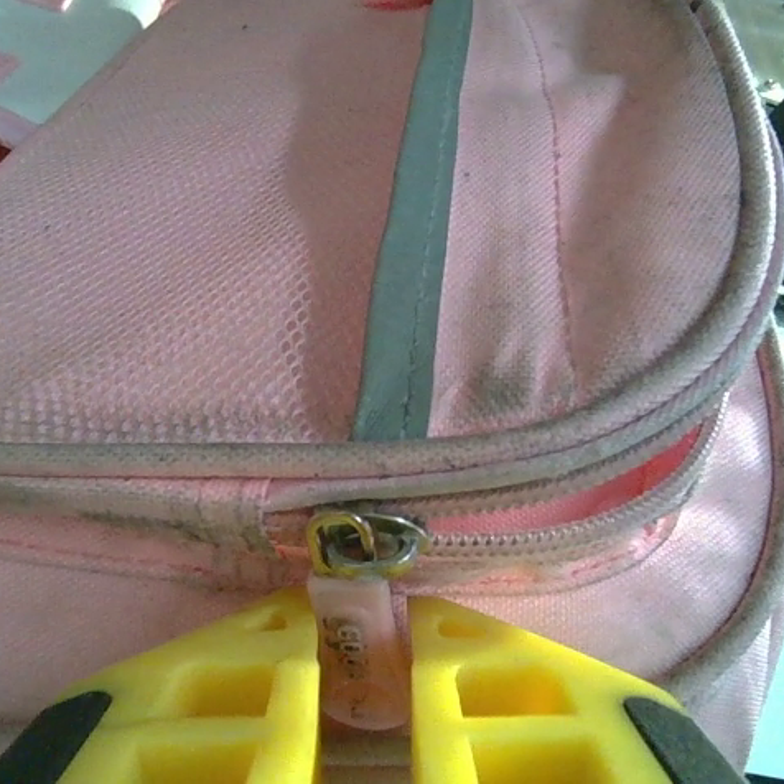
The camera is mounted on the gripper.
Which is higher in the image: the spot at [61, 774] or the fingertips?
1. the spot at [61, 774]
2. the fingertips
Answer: 2
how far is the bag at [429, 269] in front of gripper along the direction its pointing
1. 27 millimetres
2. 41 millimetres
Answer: 1
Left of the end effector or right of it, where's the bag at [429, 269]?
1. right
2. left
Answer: 1
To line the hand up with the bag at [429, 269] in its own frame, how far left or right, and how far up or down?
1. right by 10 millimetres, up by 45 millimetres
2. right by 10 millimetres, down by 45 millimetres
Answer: 1
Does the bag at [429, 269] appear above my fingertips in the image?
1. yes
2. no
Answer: 1
